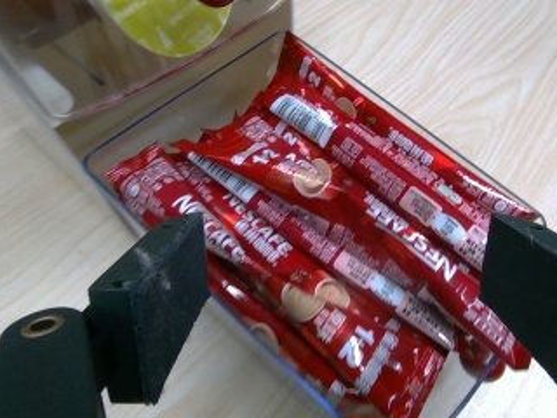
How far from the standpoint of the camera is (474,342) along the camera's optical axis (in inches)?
5.49

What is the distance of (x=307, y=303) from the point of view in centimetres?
12.4

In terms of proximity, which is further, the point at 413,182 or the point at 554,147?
the point at 554,147

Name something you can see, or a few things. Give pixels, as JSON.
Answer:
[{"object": "yellow capsule", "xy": [167, 18]}, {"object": "clear plastic tray", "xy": [108, 152]}]

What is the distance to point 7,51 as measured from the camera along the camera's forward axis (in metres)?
0.121

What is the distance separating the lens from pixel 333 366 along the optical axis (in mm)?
124

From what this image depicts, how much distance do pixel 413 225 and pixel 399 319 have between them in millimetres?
42

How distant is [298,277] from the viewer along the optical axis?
0.148 m

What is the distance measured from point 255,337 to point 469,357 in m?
0.086

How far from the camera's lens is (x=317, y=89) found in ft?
0.621

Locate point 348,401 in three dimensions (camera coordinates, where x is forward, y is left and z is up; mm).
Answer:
(121, -23, -63)

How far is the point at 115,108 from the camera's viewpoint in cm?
15.1

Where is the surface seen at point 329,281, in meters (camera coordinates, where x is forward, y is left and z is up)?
(0.151, -0.021, -0.029)

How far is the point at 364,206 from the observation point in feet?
0.464

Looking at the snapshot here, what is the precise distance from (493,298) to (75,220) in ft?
0.749

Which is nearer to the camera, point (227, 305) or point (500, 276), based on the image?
point (500, 276)

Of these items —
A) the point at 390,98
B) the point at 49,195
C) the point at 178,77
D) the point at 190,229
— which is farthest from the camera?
the point at 390,98

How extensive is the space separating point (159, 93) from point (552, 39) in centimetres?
35.0
